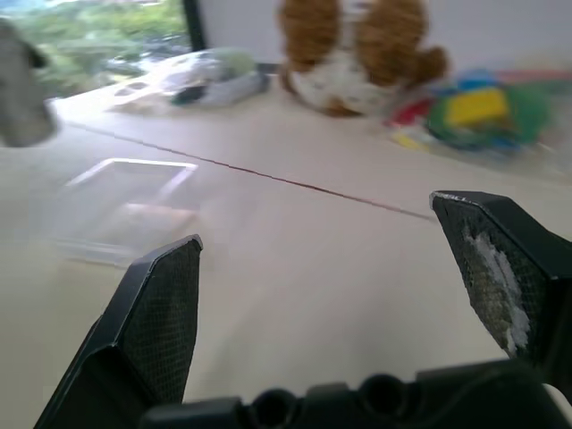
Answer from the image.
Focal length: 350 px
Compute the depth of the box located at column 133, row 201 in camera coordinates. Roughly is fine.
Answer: 0.30 m
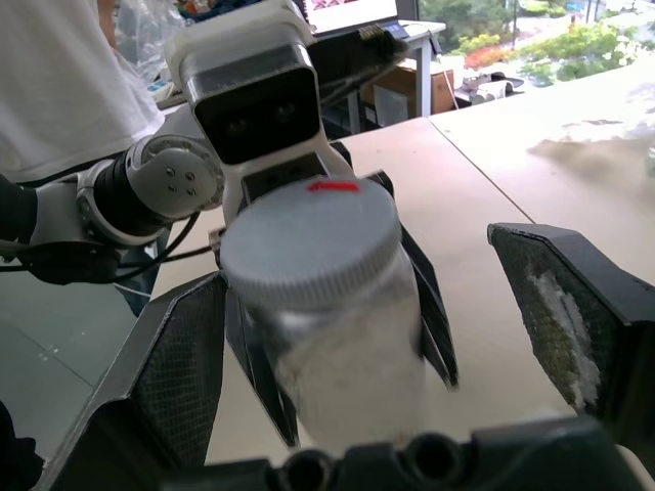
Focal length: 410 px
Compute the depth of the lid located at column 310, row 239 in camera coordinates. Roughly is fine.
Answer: 0.09 m
